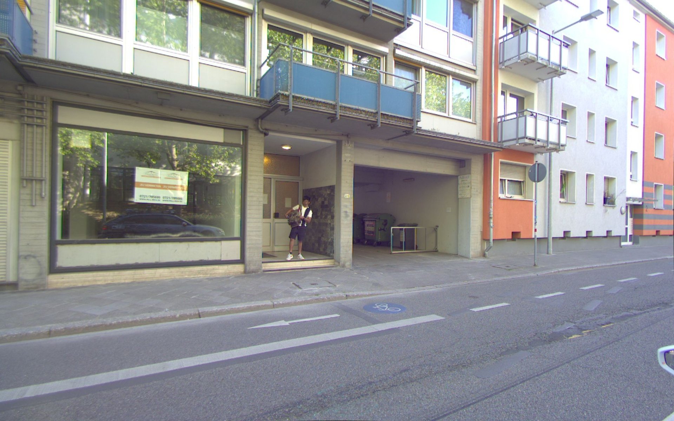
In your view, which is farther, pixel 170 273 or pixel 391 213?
pixel 391 213

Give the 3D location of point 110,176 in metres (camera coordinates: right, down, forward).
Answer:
(-11.14, -1.73, 16.82)

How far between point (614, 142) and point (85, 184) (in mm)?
22881

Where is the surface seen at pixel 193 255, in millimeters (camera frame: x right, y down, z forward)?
(-3246, 905, 7681)

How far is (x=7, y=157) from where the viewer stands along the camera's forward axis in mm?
6104

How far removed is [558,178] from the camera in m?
15.7

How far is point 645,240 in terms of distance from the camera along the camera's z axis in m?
19.6

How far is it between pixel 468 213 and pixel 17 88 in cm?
1203

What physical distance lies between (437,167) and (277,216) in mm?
5772

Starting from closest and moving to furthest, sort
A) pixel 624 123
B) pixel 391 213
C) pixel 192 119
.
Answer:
pixel 192 119, pixel 391 213, pixel 624 123

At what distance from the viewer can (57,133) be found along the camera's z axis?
6.92m

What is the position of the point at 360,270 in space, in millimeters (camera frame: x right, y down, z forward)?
(531, 1419, 8911)

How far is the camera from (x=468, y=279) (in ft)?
28.0

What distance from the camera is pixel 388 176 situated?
53.2 feet

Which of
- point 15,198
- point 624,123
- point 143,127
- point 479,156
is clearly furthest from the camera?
point 624,123

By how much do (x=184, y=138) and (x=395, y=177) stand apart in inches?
398

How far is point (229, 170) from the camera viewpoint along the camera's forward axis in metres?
8.94

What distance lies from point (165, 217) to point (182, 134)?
46.3 feet

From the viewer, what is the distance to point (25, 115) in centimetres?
612

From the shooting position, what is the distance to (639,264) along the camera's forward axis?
451 inches

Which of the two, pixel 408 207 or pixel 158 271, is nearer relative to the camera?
pixel 158 271

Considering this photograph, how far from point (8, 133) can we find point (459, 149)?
1150cm
